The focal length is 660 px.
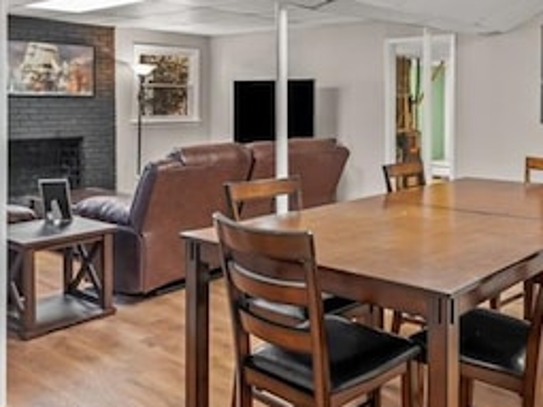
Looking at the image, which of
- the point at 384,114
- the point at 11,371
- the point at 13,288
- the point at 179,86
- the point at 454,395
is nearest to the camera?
the point at 454,395

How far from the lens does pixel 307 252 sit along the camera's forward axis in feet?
5.59

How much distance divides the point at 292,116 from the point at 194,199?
2.88 metres

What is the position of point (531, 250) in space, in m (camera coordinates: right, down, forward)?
(0.85, 0.15, 2.11)

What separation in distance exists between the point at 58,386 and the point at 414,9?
316 centimetres

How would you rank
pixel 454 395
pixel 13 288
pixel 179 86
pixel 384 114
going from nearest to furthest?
pixel 454 395 → pixel 13 288 → pixel 384 114 → pixel 179 86

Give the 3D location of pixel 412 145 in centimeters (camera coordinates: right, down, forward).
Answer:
(149, -62, 680)

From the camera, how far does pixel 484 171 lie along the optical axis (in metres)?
5.85

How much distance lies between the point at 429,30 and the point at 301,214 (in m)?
3.61

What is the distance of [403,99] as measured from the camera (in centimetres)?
667

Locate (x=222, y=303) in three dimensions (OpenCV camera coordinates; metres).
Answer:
(-0.29, 0.61, 4.35)

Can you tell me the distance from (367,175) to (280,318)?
4.98 meters

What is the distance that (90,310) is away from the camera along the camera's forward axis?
13.7ft

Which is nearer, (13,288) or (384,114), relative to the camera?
(13,288)

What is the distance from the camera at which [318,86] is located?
7.14 m

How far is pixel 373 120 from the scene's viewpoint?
6.69 m

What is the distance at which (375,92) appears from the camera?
6638mm

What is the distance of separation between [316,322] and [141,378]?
1.75m

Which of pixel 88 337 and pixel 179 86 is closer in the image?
pixel 88 337

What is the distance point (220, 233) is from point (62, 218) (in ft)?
8.57

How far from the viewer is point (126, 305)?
434 cm

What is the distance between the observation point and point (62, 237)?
3.91 m

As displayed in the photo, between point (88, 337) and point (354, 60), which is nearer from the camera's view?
point (88, 337)
